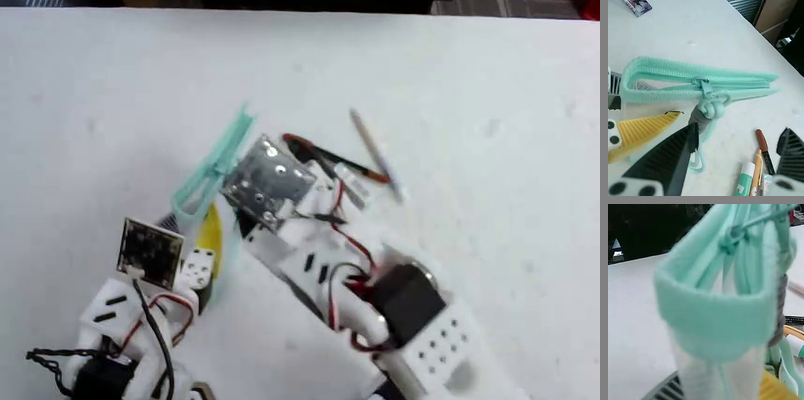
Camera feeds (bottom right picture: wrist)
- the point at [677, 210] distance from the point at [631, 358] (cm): 38
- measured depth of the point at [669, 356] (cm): 31
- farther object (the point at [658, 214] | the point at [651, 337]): point at [658, 214]
